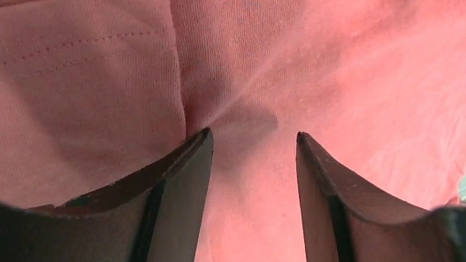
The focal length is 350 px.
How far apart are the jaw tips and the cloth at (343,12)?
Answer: About 70 mm
